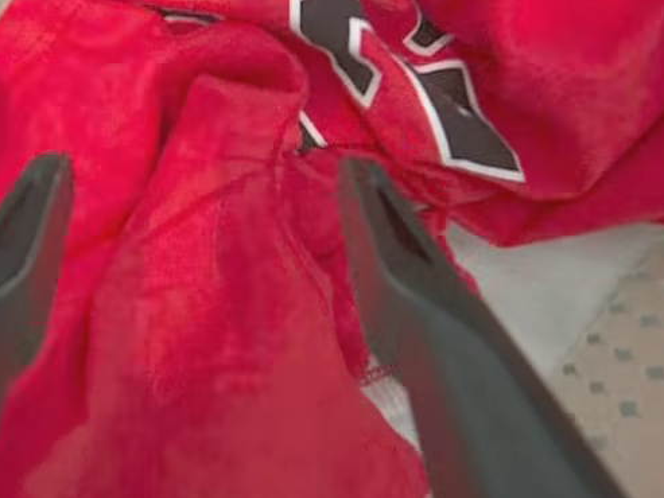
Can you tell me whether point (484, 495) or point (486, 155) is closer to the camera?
point (484, 495)
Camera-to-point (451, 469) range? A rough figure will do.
about 77 mm
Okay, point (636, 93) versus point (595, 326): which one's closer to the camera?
point (636, 93)
